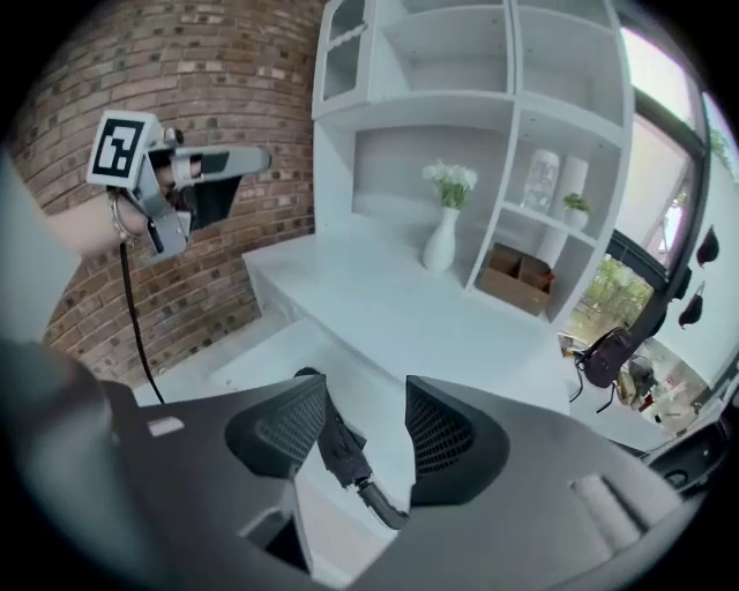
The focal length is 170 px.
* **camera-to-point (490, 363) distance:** 0.28 m
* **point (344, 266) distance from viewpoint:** 0.55 m
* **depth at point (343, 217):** 0.90 m
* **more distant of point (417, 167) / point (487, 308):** point (417, 167)
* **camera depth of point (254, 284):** 0.62 m
